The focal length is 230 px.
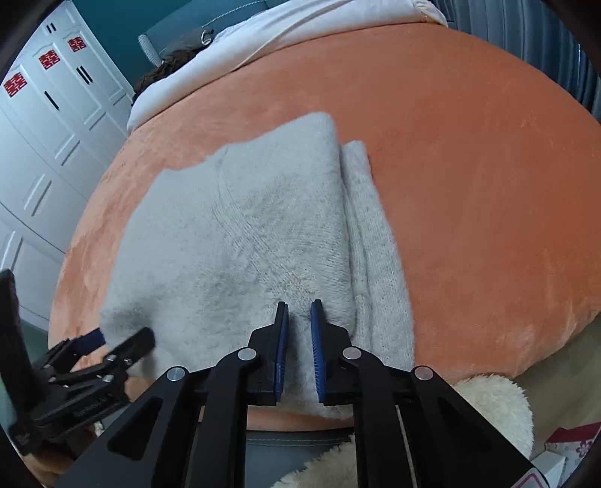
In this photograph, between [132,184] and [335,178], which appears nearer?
[335,178]

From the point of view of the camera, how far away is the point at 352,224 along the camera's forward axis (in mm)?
157

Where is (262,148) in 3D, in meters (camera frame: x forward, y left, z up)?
(0.202, 0.038, 0.101)

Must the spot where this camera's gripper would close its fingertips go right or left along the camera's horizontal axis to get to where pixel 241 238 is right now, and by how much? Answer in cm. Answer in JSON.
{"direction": "left", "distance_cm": 4.2}

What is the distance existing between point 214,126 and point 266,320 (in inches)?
16.47

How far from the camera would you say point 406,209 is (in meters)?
0.181

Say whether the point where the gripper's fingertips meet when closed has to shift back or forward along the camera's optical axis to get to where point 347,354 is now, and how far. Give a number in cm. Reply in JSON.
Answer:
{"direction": "back", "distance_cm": 5.3}

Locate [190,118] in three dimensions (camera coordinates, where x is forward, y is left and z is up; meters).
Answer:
(0.483, 0.293, 0.357)

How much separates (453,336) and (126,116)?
7.392ft

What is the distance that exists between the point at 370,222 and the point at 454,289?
81mm

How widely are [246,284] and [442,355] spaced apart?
0.139 meters

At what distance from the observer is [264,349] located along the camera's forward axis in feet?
0.268

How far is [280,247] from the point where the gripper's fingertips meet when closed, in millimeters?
46

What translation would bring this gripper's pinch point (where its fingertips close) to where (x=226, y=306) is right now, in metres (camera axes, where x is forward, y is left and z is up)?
(0.008, 0.048, 0.005)

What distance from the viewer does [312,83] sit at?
0.359 metres

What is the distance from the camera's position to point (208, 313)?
0.139 metres

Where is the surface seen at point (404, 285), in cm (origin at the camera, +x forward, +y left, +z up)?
(13.6, -6.4, -1.9)

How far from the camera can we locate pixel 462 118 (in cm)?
21.5

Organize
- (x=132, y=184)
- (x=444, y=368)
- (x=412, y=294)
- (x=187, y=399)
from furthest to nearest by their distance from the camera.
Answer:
(x=132, y=184) → (x=412, y=294) → (x=444, y=368) → (x=187, y=399)

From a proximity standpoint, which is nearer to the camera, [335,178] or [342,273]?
[342,273]

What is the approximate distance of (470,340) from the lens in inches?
4.83

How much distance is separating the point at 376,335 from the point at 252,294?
0.076 metres

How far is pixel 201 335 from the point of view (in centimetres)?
13.4

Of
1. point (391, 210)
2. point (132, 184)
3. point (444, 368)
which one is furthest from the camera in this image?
point (132, 184)

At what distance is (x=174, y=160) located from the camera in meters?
0.371

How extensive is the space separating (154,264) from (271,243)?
97mm

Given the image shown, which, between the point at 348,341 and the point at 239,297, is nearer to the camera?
the point at 348,341
